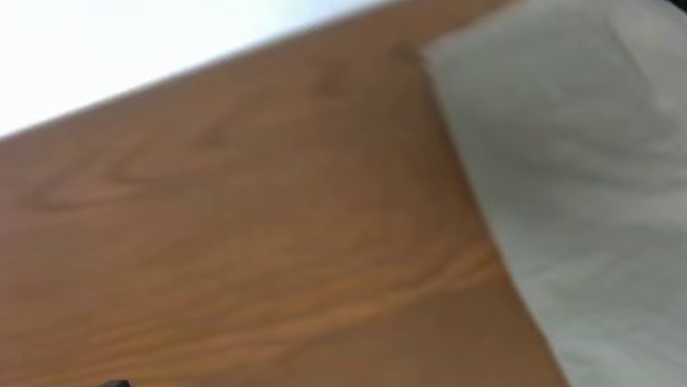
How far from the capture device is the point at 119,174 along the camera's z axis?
2.145 feet

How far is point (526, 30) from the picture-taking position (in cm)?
56.3

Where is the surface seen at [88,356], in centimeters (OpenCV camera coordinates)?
(-24.2, 15.7, 55.7)

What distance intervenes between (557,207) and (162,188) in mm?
413

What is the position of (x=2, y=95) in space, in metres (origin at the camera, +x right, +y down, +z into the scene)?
(-0.352, -0.101, 0.628)

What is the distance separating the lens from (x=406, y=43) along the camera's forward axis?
63.5 cm

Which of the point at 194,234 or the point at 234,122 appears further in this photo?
the point at 234,122

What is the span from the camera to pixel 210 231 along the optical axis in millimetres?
588

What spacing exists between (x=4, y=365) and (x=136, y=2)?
0.377 m

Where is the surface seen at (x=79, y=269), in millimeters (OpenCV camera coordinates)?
(-271, 79, 609)

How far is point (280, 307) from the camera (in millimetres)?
528

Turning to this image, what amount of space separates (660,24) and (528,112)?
0.485 feet

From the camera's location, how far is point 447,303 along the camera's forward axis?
486 mm

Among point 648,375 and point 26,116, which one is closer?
point 648,375

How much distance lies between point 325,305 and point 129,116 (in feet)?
1.147

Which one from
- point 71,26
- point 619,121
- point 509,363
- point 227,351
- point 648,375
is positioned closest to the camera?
point 648,375

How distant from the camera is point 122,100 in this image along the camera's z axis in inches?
27.80

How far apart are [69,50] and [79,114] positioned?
0.438 ft

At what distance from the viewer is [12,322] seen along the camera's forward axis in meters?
0.599

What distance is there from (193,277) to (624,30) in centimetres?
48.4

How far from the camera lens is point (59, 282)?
0.608 metres

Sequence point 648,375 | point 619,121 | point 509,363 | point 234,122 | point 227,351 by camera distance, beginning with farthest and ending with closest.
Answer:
point 234,122 → point 227,351 → point 619,121 → point 509,363 → point 648,375

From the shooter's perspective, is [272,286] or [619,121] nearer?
[619,121]
